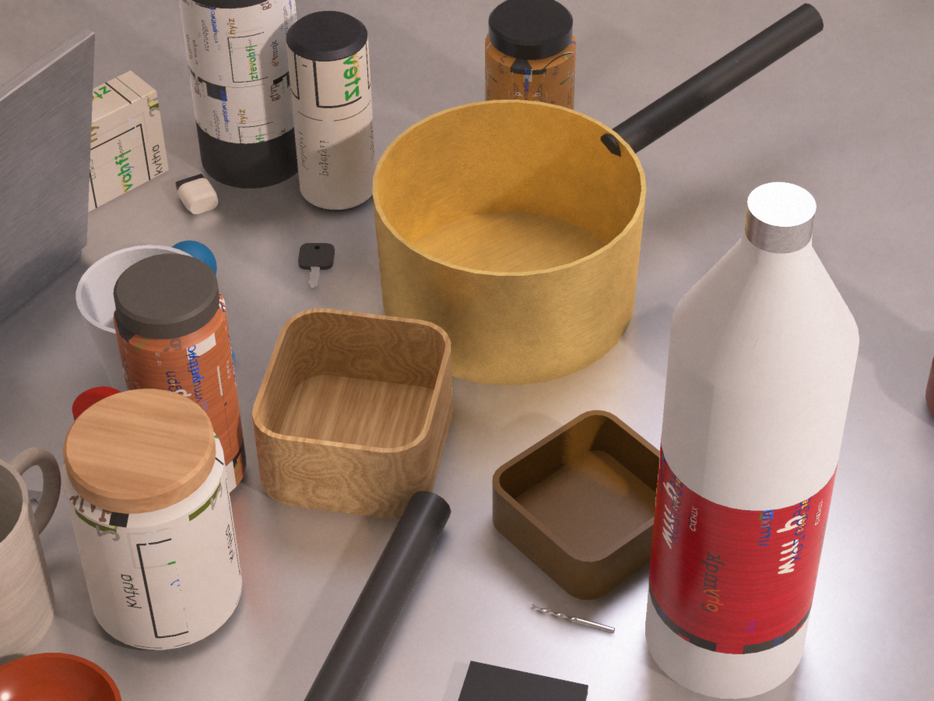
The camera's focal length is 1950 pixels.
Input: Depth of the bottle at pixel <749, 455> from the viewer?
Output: Looks like 913 mm.
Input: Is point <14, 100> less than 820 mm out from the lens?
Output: no
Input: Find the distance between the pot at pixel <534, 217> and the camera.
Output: I'd say 1325 mm.
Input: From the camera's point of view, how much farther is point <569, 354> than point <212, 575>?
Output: I'd say 162 mm.
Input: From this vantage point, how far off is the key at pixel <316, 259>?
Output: Roughly 1298 mm.
